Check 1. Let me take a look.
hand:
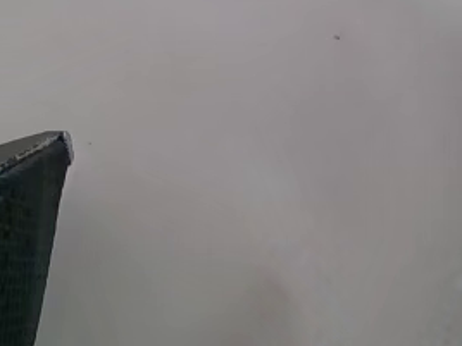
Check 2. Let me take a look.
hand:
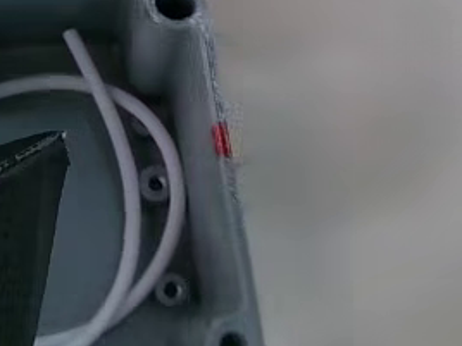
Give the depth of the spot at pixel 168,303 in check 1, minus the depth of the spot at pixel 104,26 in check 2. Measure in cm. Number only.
-3.4
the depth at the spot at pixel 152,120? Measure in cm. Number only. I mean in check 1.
13.3
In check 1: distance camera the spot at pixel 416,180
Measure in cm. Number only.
16.8
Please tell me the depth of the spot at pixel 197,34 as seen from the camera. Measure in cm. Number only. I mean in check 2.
13.0
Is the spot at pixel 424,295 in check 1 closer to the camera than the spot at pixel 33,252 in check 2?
No.
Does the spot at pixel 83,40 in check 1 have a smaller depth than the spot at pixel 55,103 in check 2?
Yes.
